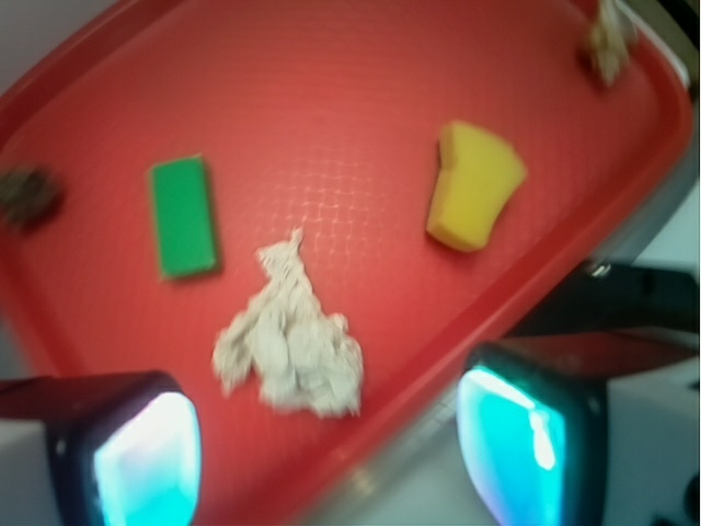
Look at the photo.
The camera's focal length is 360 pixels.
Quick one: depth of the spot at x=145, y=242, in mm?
206
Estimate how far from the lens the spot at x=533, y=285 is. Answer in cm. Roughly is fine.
18
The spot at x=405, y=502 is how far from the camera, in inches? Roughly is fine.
7
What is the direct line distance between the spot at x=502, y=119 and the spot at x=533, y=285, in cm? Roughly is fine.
10
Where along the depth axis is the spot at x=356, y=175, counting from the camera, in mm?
205
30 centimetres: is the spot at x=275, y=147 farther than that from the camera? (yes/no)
no
